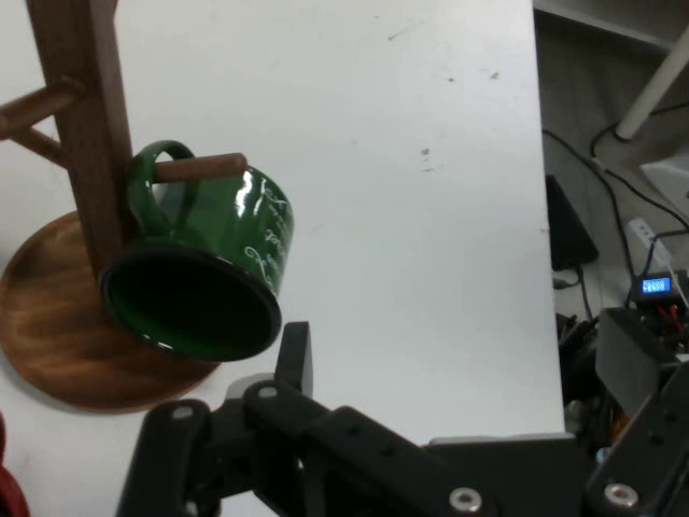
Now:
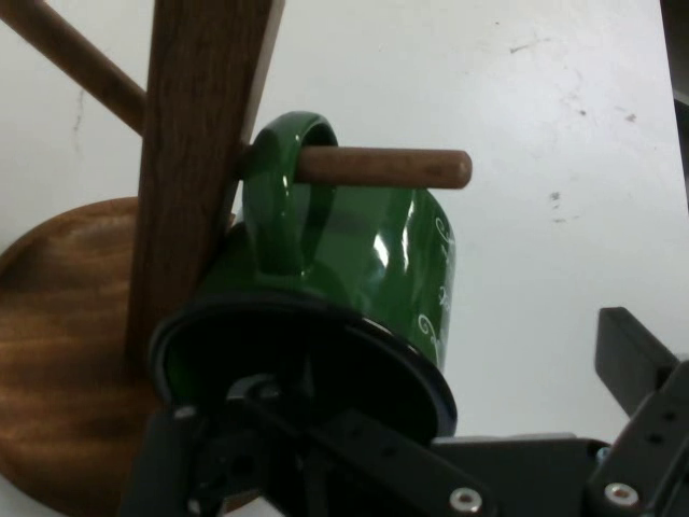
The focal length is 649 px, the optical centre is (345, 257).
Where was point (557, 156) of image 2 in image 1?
[427, 120]
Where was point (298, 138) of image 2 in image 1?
[155, 157]
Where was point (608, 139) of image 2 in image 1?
[473, 98]
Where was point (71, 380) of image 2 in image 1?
[70, 328]
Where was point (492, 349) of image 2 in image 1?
[372, 272]
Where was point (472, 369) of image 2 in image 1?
[356, 288]
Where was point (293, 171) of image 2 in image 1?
[152, 178]
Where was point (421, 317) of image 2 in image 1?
[247, 247]
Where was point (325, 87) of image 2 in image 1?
[234, 97]
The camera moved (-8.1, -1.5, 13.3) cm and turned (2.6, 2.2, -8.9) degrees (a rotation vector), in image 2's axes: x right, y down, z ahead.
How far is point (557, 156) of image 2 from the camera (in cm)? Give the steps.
Match in image 1: (427, 120)
Lens distortion: small
With the camera's turn undone = (427, 120) rotated by (-2.6, -2.2, 8.9) degrees = (419, 163)
Parallax in x = 419 − 557 = -138 px
Pixels from centre = 419 − 345 = 74 px
Depth = (focal length × move right − pixels from centre × move ahead) ÷ parallax = (649 × (-8.1) − 74 × 13.3) ÷ (-138) = (-5256.9 − 984.2) ÷ (-138) = -6241.1 ÷ (-138) = 45.2 cm
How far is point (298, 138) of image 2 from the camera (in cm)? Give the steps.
Match in image 1: (155, 157)
Lens distortion: small
With the camera's turn undone = (155, 157) rotated by (-2.6, -2.2, 8.9) degrees = (145, 156)
Parallax in x = 145 − 298 = -153 px
Pixels from centre = 145 − 345 = -200 px
Depth = (focal length × move right − pixels from centre × move ahead) ÷ parallax = (649 × (-8.1) − (-200) × 13.3) ÷ (-153) = (-5256.9 − (-2660)) ÷ (-153) = -2596.9 ÷ (-153) = 17.0 cm
